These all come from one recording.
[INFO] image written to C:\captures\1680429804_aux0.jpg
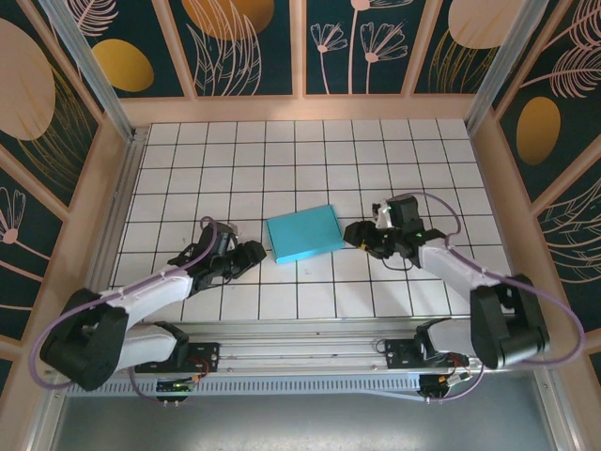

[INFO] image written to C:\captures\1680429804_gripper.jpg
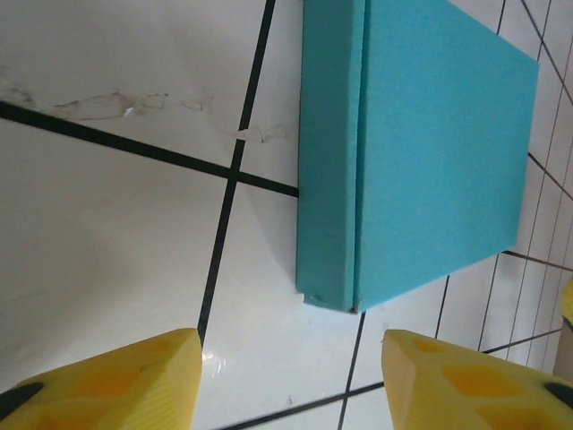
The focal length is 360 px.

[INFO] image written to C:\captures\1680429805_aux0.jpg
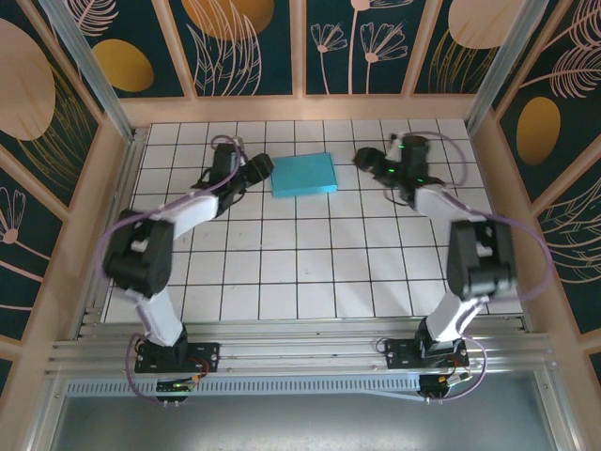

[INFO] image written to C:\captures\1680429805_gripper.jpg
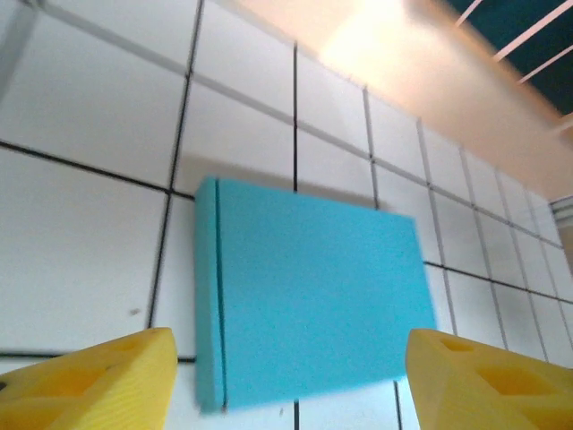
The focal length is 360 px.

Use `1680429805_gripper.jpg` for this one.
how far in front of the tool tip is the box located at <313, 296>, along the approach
Around 0.114 m.
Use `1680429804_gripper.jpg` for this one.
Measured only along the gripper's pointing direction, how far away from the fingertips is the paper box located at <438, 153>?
Around 0.091 m.
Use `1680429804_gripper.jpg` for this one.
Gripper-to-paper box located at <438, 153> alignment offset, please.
Right: 0.069 m, then up: 0.026 m.
